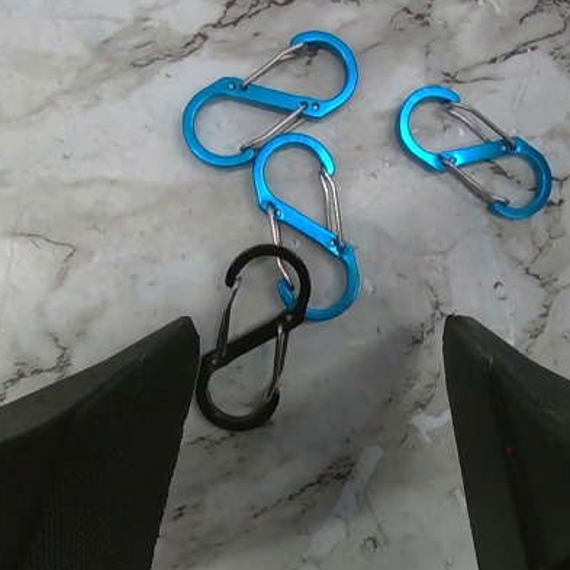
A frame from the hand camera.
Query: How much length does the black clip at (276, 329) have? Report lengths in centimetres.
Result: 5.1 centimetres
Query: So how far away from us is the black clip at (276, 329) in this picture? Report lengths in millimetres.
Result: 155 millimetres
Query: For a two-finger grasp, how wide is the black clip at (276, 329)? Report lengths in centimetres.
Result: 1.9 centimetres
